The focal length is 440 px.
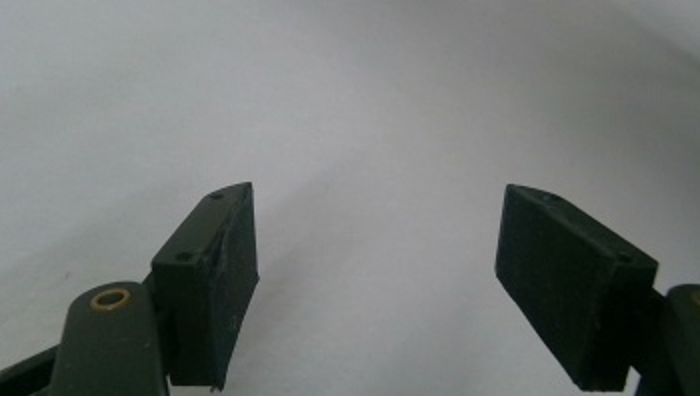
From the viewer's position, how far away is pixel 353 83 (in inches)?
7.48

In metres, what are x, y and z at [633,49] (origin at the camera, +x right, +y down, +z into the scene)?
(0.181, -0.095, 0.286)

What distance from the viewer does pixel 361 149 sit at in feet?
0.578

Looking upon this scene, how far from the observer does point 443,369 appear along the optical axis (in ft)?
0.486

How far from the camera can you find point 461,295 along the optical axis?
0.536ft

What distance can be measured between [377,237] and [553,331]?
8.3 cm

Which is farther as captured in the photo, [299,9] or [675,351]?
[299,9]

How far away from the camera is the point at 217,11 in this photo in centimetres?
18.1

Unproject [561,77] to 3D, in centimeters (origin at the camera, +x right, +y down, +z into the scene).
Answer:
(11.6, -6.7, 24.5)

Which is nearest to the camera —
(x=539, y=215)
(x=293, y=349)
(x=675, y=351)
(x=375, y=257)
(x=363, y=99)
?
(x=675, y=351)

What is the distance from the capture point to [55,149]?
0.134m

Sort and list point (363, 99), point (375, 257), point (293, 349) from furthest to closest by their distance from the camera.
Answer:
point (363, 99)
point (375, 257)
point (293, 349)

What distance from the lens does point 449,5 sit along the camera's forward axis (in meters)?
0.238

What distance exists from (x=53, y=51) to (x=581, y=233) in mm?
171

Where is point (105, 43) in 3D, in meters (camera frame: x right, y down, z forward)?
(-0.090, -0.057, 0.157)

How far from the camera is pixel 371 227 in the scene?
0.162 metres

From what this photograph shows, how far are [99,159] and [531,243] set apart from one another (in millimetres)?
130

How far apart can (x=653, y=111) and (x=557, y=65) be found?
68 millimetres

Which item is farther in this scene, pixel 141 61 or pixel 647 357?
pixel 141 61

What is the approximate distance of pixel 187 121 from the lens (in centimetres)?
15.5

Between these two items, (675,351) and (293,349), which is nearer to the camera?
(675,351)

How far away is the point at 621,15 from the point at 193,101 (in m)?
0.290

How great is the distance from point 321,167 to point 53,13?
0.112 m
